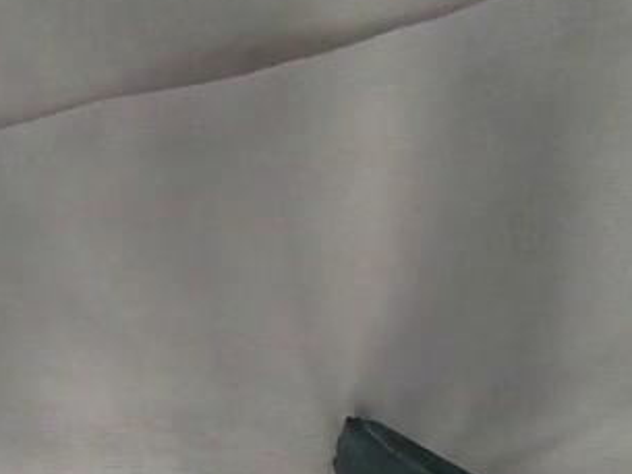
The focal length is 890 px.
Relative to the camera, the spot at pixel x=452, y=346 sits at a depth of 0.14 m.
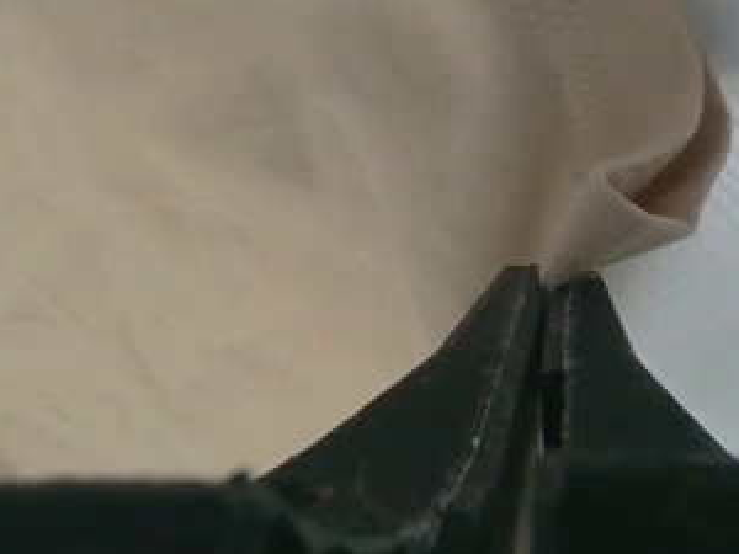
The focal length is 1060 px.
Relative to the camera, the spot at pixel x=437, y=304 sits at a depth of 0.21 m.
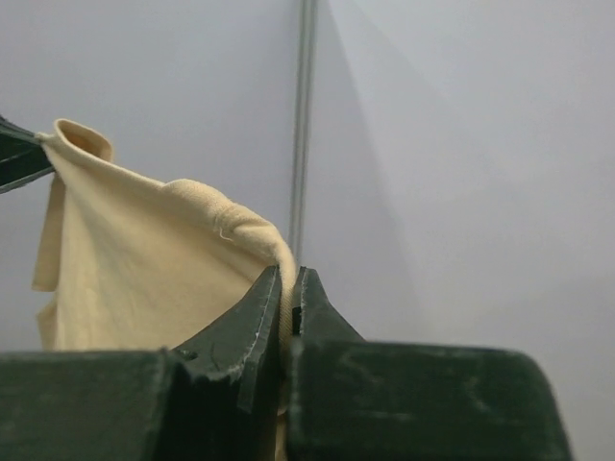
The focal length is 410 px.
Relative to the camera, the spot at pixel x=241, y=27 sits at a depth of 0.92 m.
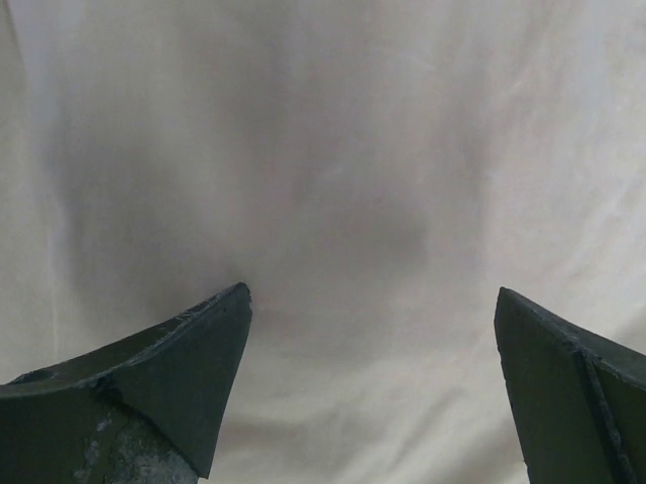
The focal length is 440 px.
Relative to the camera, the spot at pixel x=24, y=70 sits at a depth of 0.12 m.
